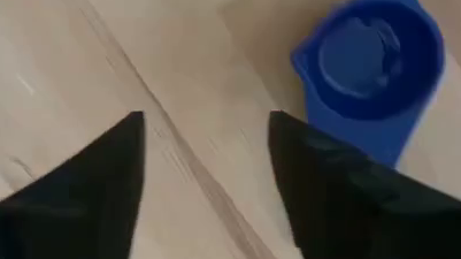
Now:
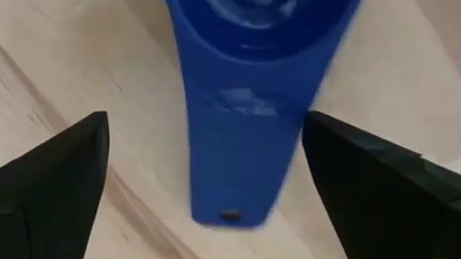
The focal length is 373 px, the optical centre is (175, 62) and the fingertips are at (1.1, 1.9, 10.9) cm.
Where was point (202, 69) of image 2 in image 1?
[322, 126]
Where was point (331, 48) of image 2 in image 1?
[414, 117]
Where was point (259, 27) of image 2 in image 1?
[361, 95]
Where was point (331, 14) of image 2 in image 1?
[415, 91]
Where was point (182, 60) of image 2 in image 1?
[308, 116]
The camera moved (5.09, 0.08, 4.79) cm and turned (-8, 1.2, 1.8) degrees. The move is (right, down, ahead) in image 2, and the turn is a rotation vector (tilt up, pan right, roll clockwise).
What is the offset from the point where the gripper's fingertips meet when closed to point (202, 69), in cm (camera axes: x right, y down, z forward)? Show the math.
Match in image 1: (322, 126)
Lens distortion: small
Without the rotation = (322, 126) rotated by (8, -1.2, -1.8) degrees = (312, 69)
Disparity in x = 312 − 202 = 110 px
Pixels from centre = 312 − 175 = 137 px
Depth = (focal length × move right − pixels from centre × move ahead) / disparity = (373 × 5.09 − 137 × 4.79) / 110 = (1898.57 − 656.23) / 110 = 1242.34 / 110 = 11.3 cm
Right of the camera = (x − centre x) × depth / focal length = (202 − 175) × 11.3 / 373 = 0.8 cm
Down from the camera = (y − centre y) × depth / focal length = (69 − 62) × 11.3 / 373 = 0.2 cm
Offset = (right, down, depth) − fingertips = (0.8, 0.2, 11.3) − (1.1, 1.9, 10.9) = (-0.3, -1.7, 0.4) cm
Is that point where the fingertips would close? maybe
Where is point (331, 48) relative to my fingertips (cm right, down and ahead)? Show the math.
Match in image 1: (414, 117)
Lens distortion: small
Without the rotation = (414, 117) rotated by (8, -1.2, -1.8) degrees = (402, 57)
Disparity in x = 402 − 331 = 71 px
Pixels from centre = 402 − 175 = 227 px
Depth = (focal length × move right − pixels from centre × move ahead) / disparity = (373 × 5.09 − 227 × 4.79) / 71 = (1898.57 − 1087.33) / 71 = 811.24 / 71 = 11.4 cm
Right of the camera = (x − centre x) × depth / focal length = (331 − 175) × 11.4 / 373 = 4.8 cm
Down from the camera = (y − centre y) × depth / focal length = (48 − 62) × 11.4 / 373 = -0.4 cm
Offset = (right, down, depth) − fingertips = (4.8, -0.4, 11.4) − (1.1, 1.9, 10.9) = (3.7, -2.3, 0.5) cm
Is that point where the fingertips would close? no
